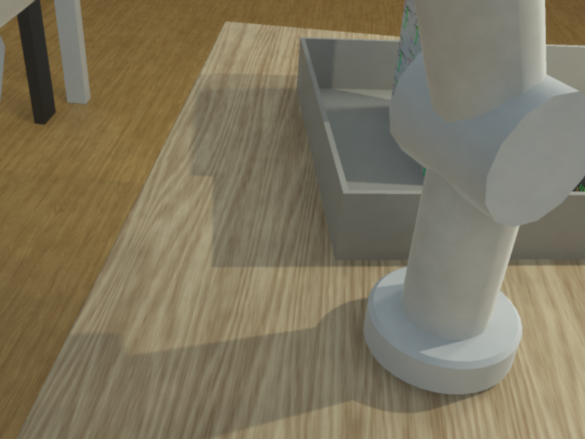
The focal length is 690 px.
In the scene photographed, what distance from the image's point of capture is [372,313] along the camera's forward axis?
0.55 meters

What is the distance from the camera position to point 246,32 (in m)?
1.16

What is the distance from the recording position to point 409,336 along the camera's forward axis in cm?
52.6

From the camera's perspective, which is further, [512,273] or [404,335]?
[512,273]

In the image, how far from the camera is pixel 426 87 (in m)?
0.45

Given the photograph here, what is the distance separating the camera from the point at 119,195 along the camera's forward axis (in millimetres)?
1929

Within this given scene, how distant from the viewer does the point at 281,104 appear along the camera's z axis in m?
0.94

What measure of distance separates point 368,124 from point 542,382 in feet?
1.46

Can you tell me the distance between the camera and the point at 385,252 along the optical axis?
25.86 inches

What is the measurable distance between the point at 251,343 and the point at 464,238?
0.635ft

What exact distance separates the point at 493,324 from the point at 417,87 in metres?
0.20

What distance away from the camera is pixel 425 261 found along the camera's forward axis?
503 millimetres

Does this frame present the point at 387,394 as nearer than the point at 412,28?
Yes

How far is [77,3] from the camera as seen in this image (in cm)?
221.3

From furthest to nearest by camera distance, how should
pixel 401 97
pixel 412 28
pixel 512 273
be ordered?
pixel 412 28
pixel 512 273
pixel 401 97

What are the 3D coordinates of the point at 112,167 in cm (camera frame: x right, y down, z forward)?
(-53.6, -15.6, 205.5)

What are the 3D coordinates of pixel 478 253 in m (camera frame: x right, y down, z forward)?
(0.129, 0.024, 0.480)

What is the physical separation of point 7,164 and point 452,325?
180.7cm

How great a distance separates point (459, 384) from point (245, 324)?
179 millimetres

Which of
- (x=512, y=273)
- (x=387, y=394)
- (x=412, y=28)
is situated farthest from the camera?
(x=412, y=28)

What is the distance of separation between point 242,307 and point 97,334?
121 mm

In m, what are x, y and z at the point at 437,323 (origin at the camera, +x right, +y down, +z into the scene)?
(0.109, 0.079, 0.521)
